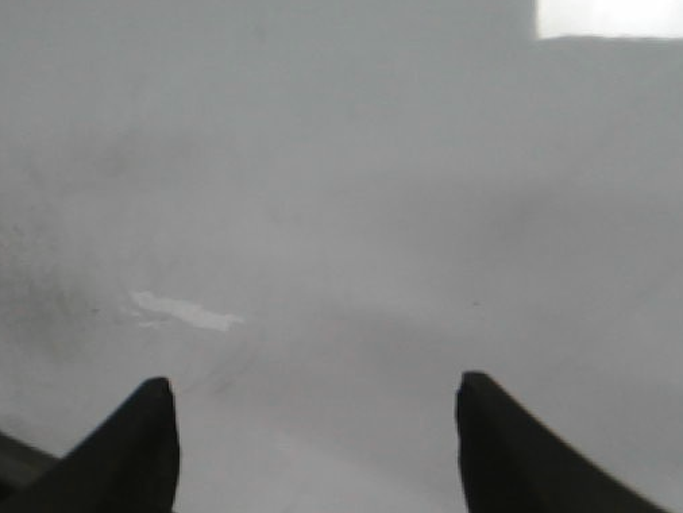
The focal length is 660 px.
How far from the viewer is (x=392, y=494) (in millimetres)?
244

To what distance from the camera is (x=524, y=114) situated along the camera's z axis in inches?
9.31

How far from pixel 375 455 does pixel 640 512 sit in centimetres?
17.9

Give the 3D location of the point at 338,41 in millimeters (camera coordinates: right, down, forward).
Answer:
(-1, -87, 266)

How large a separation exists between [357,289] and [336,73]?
8.8 centimetres

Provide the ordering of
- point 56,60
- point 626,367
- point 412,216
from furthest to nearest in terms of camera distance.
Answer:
point 56,60 → point 412,216 → point 626,367

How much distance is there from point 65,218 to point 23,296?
44 mm

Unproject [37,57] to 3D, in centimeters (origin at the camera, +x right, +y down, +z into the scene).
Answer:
(-15.3, -10.0, 32.8)

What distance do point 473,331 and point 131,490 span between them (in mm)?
165

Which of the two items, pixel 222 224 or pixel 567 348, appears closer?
pixel 567 348

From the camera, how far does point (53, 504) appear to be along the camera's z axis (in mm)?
75

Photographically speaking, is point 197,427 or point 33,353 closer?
point 197,427

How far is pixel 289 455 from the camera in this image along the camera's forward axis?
0.26m

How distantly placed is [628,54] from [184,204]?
182 millimetres

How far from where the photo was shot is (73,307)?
0.31 metres

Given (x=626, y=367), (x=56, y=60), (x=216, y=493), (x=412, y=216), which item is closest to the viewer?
(x=626, y=367)

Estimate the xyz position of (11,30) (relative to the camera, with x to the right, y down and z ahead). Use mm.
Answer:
(-171, -117, 336)

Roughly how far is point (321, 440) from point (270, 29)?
0.17 m

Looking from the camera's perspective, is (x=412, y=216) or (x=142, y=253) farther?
(x=142, y=253)

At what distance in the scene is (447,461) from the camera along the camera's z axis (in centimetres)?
23.8

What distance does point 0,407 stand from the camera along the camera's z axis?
0.32 meters

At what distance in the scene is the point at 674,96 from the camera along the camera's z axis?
0.719 feet

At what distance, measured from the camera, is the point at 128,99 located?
0.30 meters
